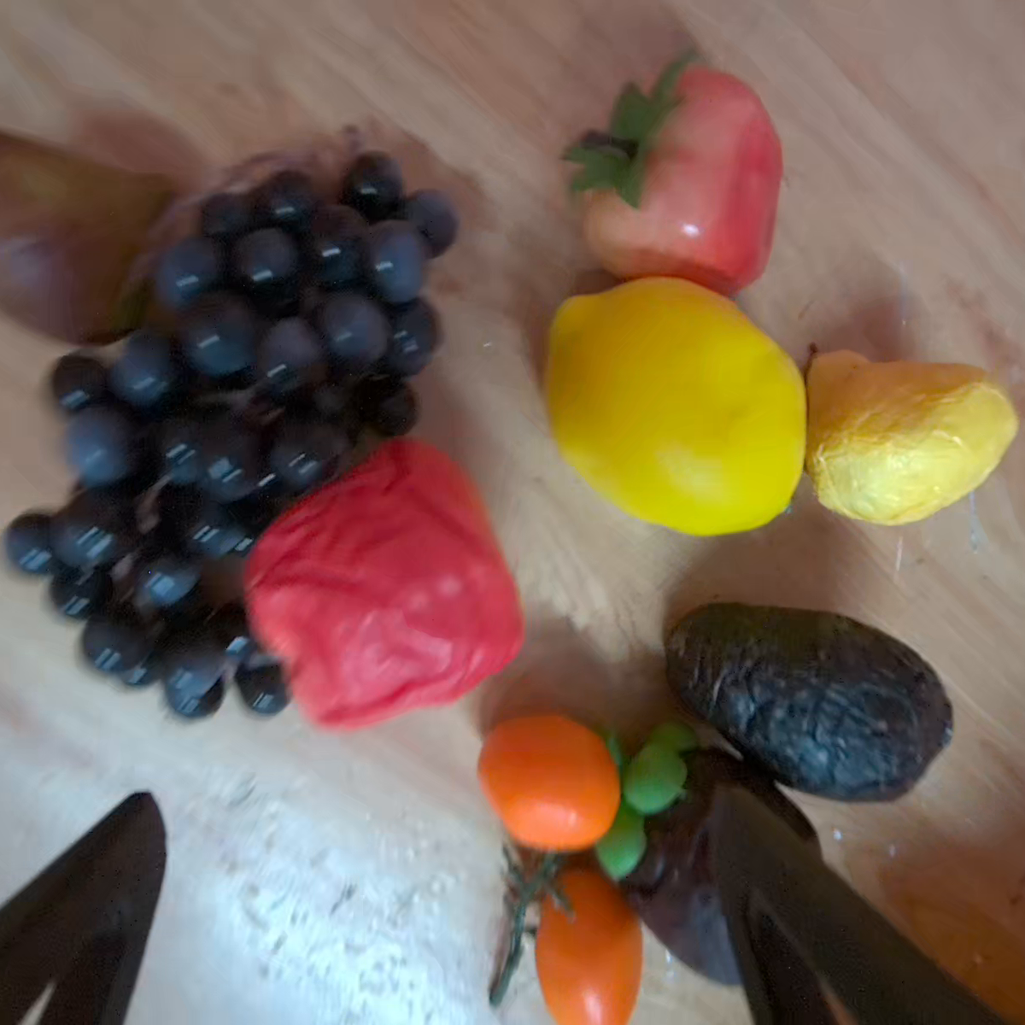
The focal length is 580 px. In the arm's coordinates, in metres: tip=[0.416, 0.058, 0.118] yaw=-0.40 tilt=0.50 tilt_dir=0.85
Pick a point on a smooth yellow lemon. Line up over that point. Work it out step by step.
Smooth yellow lemon: pixel (674, 393)
Going straight down, the gripper lands at: (395, 713)
Offset right in the image ≈ 0.075 m
Offset up in the image ≈ 0.076 m
Image right, in the arm's axes = (cos(yaw), sin(yaw)) = (cos(-0.40), sin(-0.40)) = (0.921, -0.389)
Image up, in the arm's axes = (-sin(yaw), cos(yaw)) = (0.389, 0.921)
Move = offset right * image right + offset up * image up = 0.075 * (0.921, -0.389) + 0.076 * (0.389, 0.921) = (0.099, 0.041) m
New position = tip + move = (0.416, 0.058) + (0.099, 0.041) = (0.515, 0.099) m
Distance to move = sqrt(0.099^2 + 0.041^2) = 0.107 m
Lined up before the move (within 0.02 m)? 0.107 >= 0.02, so no
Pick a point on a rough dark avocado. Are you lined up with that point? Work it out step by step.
Rough dark avocado: pixel (822, 699)
Going straight down, the gripper lands at: (395, 713)
Offset right in the image ≈ 0.126 m
Offset up in the image ≈ -0.005 m (measured parallel to the ground, though from here the point appears above the landing spot)
Image right, in the arm's axes = (cos(yaw), sin(yaw)) = (cos(-0.40), sin(-0.40)) = (0.921, -0.389)
Image up, in the arm's axes = (-sin(yaw), cos(yaw)) = (0.389, 0.921)
Move = offset right * image right + offset up * image up = 0.126 * (0.921, -0.389) + (-0.005) * (0.389, 0.921) = (0.114, -0.054) m
New position = tip + move = (0.416, 0.058) + (0.114, -0.054) = (0.530, 0.004) m
Distance to move = sqrt(0.114^2 + (-0.054)^2) = 0.126 m
Lined up (within 0.02 m)? 0.126 >= 0.02, so no
